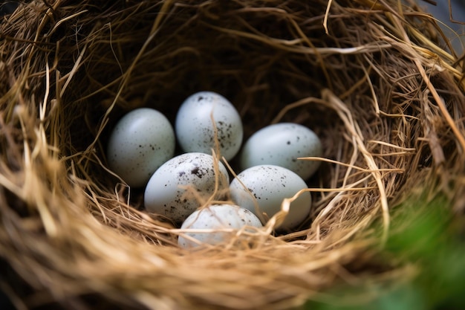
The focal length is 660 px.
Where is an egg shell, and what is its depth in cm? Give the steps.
Position in the image: (216, 223)
Opposite edges: (178, 238), (252, 213)
Size in pixels = √((252 - 178)² + (238 - 213)²) = 78 px
Actual size ≈ 2.0 cm
Depth = focal length × actual size / size in pixels = 660 × 2.0 / 78 = 16.9 cm
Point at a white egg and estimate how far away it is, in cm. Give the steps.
Position in the image: (179, 182)
Opposite edges: (145, 205), (223, 165)
Size in pixels = √((223 - 145)² + (205 - 165)²) = 88 px
Actual size ≈ 2.4 cm
Depth = focal length × actual size / size in pixels = 660 × 2.4 / 88 = 18.0 cm
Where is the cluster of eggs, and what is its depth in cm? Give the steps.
Position in the image: (208, 173)
Opposite edges: (107, 149), (304, 182)
Size in pixels = √((304 - 107)² + (182 - 149)²) = 200 px
Actual size ≈ 5.7 cm
Depth = focal length × actual size / size in pixels = 660 × 5.7 / 200 = 18.8 cm
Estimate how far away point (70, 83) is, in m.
0.182
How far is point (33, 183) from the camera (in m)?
0.143
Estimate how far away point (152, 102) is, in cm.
20.7
